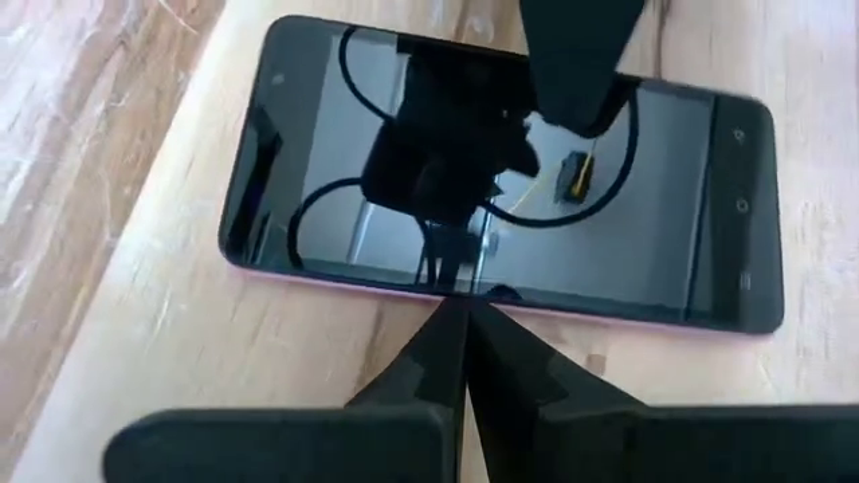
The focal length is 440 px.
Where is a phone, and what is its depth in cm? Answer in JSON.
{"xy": [669, 260], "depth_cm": 12.0}
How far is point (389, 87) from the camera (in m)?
0.122
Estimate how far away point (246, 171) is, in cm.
11.4
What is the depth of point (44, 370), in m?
0.101
